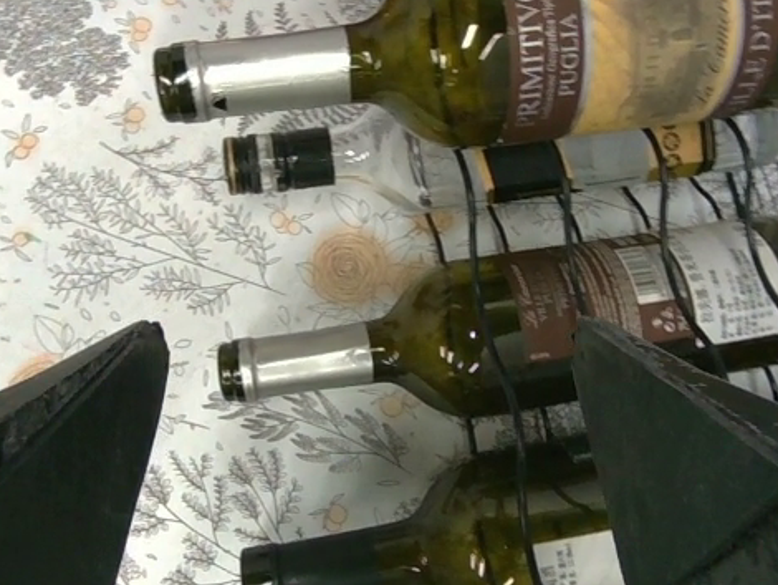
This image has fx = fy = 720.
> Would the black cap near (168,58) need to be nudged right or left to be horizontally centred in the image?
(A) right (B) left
A
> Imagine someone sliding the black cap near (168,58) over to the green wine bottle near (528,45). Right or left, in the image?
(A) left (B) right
B
